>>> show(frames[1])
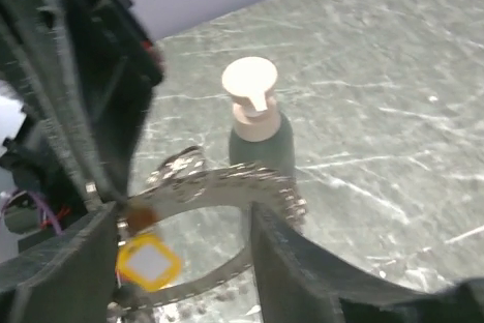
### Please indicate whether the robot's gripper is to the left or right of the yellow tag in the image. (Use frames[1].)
right

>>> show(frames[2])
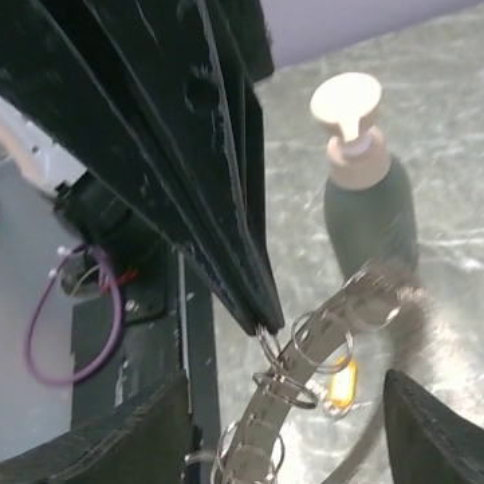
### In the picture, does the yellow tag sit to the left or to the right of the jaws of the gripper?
right

